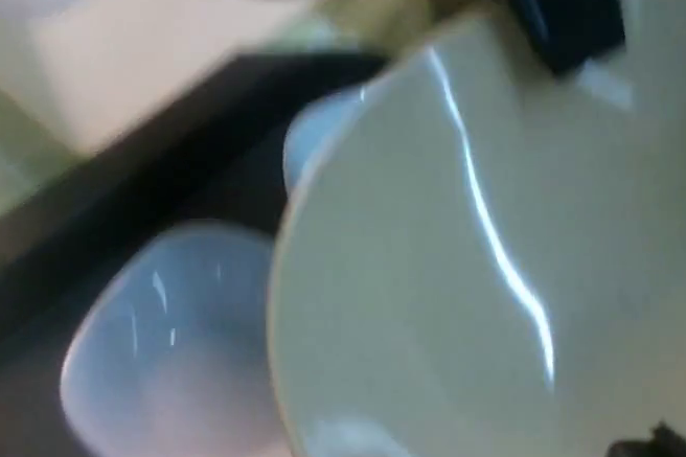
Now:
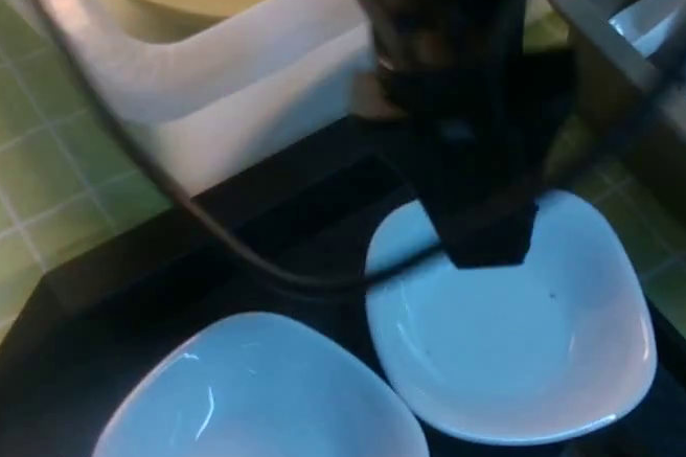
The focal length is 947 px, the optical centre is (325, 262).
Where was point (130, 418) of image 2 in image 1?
[89, 343]
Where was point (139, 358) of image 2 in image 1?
[86, 299]
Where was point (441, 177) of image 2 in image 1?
moved
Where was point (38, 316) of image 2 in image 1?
out of view
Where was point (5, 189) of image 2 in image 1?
out of view
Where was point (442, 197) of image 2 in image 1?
moved
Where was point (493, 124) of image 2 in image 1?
moved
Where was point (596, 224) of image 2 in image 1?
hidden
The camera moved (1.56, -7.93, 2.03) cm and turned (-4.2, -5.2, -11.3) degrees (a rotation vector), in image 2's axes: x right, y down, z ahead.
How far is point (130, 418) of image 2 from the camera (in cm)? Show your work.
Same point in image 1: (89, 343)
Lens distortion: small
Without the rotation = (89, 343) rotated by (4.2, 5.2, 11.3) degrees = (174, 234)
Disparity in y = 234 - 418 = -184 px
Pixels from centre = 234 - 262 = -28 px
Depth = (focal length * move down - pixels from centre * move ahead) / disparity = (947 * (-7.93) - (-28) * 2.03) / (-184) = (-7509.71 - (-56.84)) / (-184) = -7452.87 / (-184) = 40.5 cm
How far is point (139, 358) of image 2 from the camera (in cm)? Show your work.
Same point in image 1: (86, 299)
Lens distortion: small
Without the rotation = (86, 299) rotated by (4.2, 5.2, 11.3) degrees = (179, 192)
Disparity in y = 192 - 358 = -166 px
Pixels from centre = 192 - 262 = -70 px
Depth = (focal length * move down - pixels from centre * move ahead) / disparity = (947 * (-7.93) - (-70) * 2.03) / (-166) = (-7509.71 - (-142.1)) / (-166) = -7367.61 / (-166) = 44.4 cm
